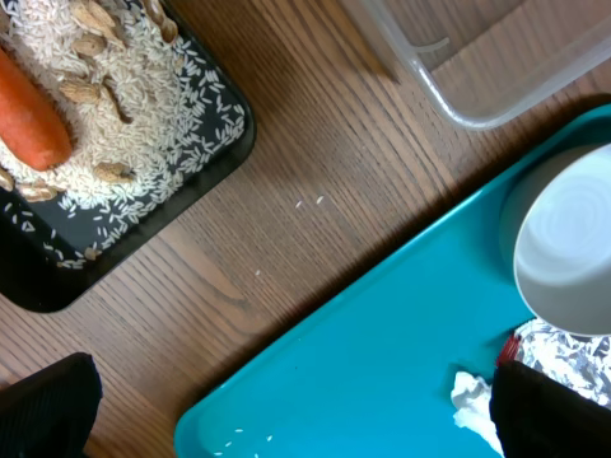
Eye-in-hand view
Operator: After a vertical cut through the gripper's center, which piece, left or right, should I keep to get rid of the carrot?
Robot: right
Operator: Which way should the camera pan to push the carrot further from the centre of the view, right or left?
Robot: right
